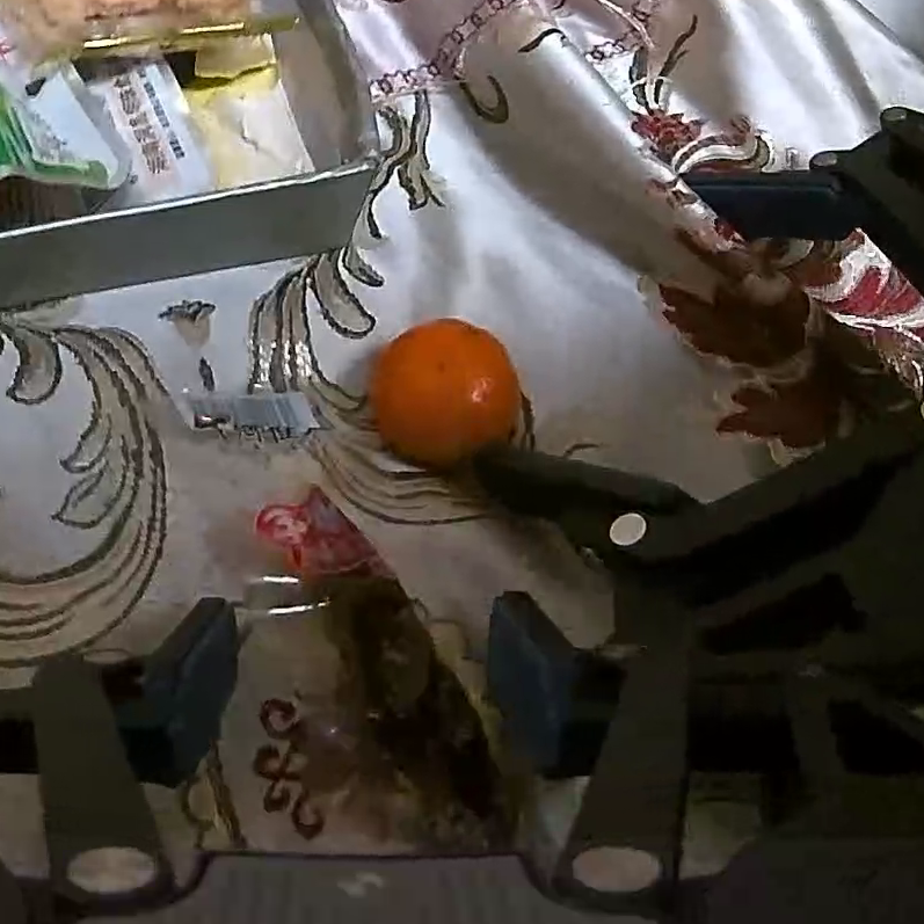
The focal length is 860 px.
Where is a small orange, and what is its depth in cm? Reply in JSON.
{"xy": [446, 388], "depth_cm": 18.8}
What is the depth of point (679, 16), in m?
0.249
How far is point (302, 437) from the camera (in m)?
0.193
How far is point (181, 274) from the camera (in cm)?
21.3
